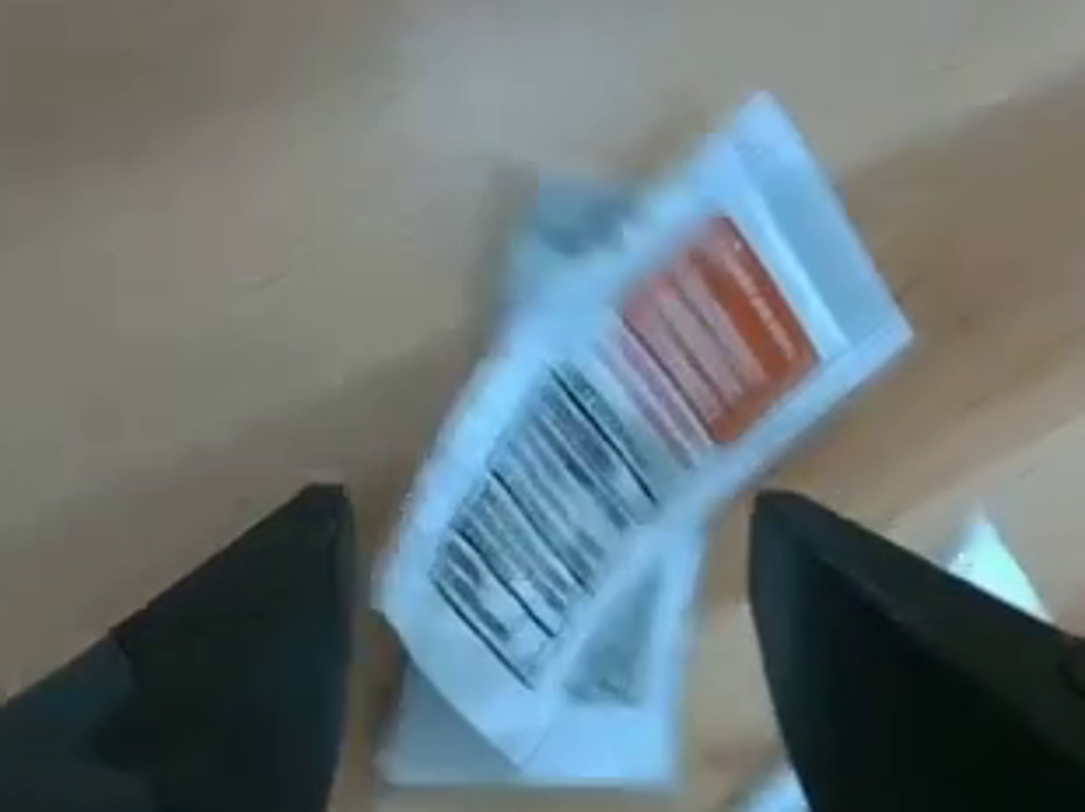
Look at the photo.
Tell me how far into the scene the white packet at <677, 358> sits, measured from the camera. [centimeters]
Close to 11.4 centimeters.
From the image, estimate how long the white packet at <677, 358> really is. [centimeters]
Roughly 6.2 centimeters.
